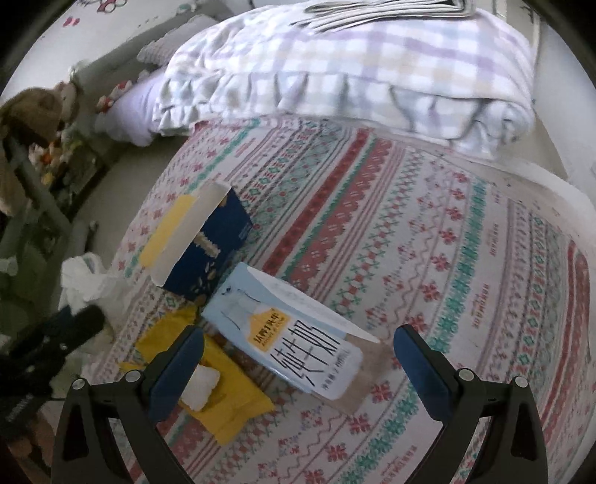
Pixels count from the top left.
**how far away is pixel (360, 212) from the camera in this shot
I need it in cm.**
20.0 centimeters.

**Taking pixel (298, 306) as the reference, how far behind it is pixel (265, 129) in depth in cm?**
13.8 centimeters.

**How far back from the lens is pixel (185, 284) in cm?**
15.8 centimeters.

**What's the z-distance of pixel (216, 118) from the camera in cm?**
32.4 centimeters.

